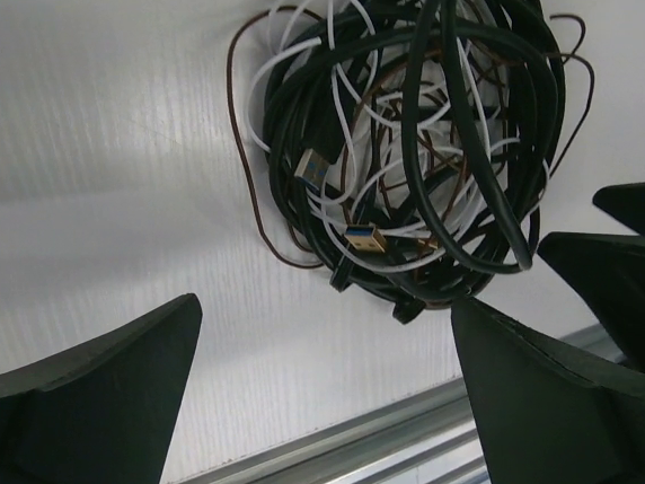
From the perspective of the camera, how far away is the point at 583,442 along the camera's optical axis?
0.235 feet

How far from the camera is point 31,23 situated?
0.152 meters

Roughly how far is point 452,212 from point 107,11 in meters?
0.183

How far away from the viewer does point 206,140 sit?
0.185 meters

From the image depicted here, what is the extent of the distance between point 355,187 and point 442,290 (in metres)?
0.071

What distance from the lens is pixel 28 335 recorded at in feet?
0.567

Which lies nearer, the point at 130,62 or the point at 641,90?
the point at 130,62

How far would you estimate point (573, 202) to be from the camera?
295 mm

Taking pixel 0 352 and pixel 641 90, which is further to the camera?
pixel 641 90

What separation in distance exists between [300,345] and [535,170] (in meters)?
0.156

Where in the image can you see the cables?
(415, 146)

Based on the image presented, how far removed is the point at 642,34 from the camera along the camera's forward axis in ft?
0.959

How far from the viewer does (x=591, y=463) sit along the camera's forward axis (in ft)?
0.227

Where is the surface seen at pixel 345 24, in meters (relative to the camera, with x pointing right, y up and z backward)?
(0.009, 0.089, -0.184)

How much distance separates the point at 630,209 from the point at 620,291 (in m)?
0.068

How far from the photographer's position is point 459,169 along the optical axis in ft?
0.753

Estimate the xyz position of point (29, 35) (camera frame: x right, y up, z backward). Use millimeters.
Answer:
(-101, 71, -152)

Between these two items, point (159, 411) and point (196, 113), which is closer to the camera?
point (159, 411)
